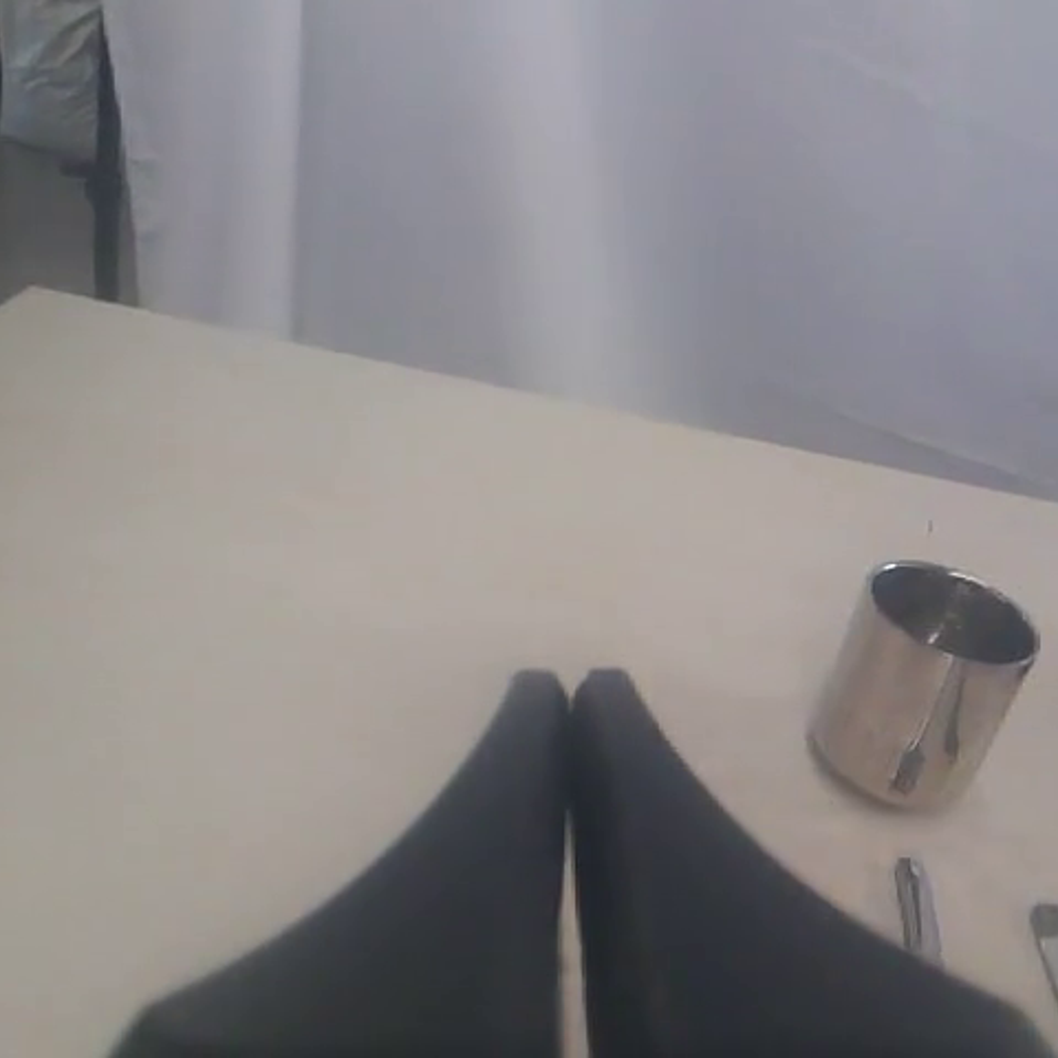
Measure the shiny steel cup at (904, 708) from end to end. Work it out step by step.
Physical span ≈ 10.0 cm
Edges: (863, 792), (971, 577)
Apparent span = sqrt((971 - 863)^2 + (792 - 577)^2) = 241 px
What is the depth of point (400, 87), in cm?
83.1
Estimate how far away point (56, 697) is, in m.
0.395
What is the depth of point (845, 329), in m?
0.920
